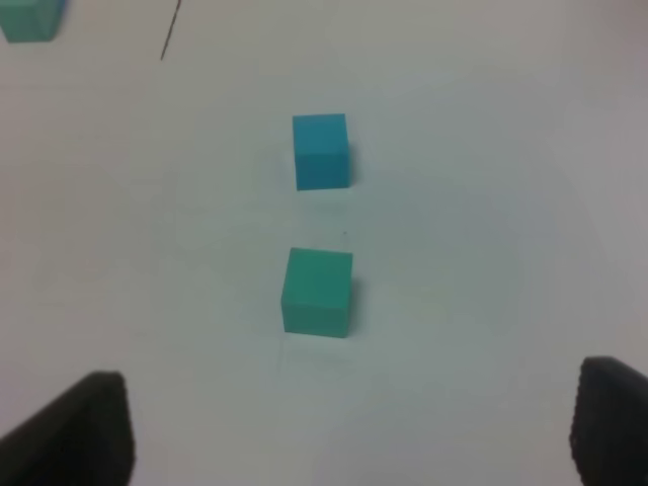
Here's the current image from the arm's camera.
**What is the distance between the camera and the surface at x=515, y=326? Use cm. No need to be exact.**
about 39 centimeters

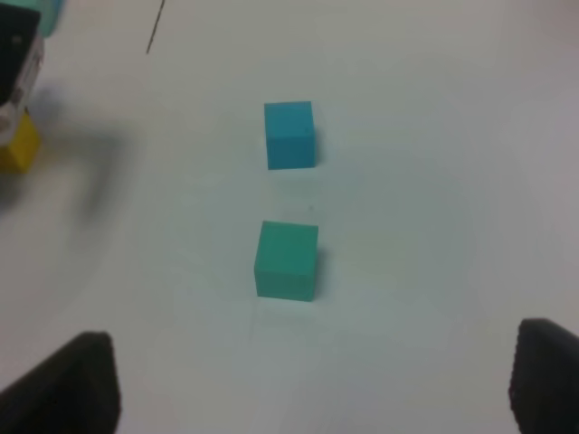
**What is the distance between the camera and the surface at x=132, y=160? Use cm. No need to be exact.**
about 48 centimeters

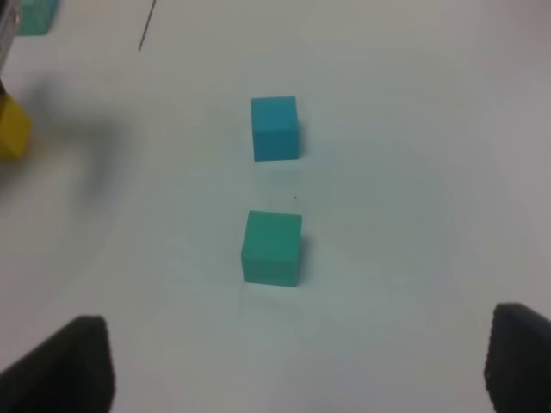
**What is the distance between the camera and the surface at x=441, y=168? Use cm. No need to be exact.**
about 46 centimeters

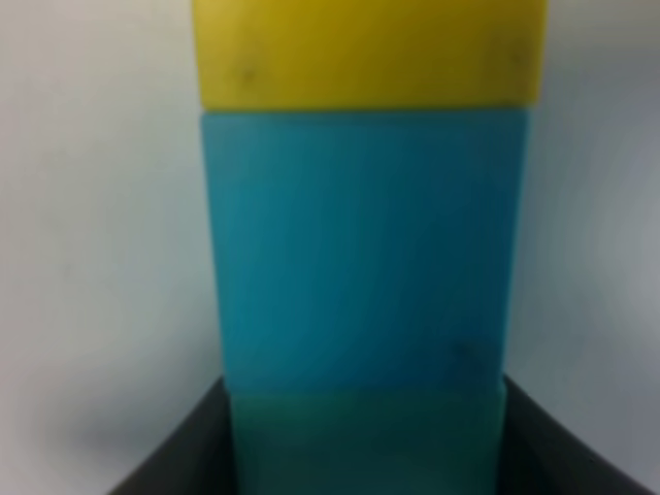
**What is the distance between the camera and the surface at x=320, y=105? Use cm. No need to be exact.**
about 8 centimeters

